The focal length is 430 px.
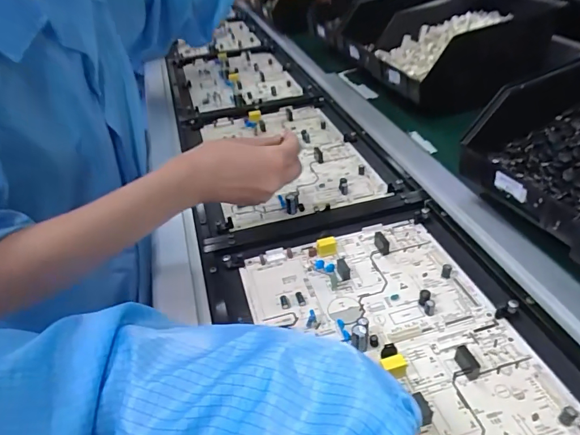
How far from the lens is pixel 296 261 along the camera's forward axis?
16.91 inches

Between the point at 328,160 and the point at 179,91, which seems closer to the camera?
the point at 328,160

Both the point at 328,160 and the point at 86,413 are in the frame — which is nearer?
the point at 86,413

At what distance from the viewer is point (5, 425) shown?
220 mm

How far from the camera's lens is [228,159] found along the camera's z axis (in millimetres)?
396

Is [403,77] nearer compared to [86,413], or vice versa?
[86,413]

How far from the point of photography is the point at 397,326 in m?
0.361

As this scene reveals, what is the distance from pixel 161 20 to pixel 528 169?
69.6 cm

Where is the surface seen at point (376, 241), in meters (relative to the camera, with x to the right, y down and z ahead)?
(0.090, 0.025, 0.443)

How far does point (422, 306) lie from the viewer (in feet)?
1.215

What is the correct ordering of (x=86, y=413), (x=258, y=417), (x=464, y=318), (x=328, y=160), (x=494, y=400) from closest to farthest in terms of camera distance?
(x=258, y=417) < (x=86, y=413) < (x=494, y=400) < (x=464, y=318) < (x=328, y=160)

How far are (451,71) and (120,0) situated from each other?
1.863 feet

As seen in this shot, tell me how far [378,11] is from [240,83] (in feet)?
0.944

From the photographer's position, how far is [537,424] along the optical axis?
0.289m

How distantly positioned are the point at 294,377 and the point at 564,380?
229 mm

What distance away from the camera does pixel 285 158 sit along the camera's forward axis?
43.7cm

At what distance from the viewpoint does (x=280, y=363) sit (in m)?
0.218

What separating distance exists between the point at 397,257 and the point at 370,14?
560 millimetres

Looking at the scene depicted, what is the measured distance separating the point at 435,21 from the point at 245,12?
0.649m

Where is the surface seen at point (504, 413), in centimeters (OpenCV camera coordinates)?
(14.9, 13.6, 29.6)

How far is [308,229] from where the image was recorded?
0.463 metres

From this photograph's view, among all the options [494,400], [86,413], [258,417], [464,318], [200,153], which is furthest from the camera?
[200,153]

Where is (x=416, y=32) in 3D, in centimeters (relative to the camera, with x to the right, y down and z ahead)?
(20.5, -30.1, 69.2)
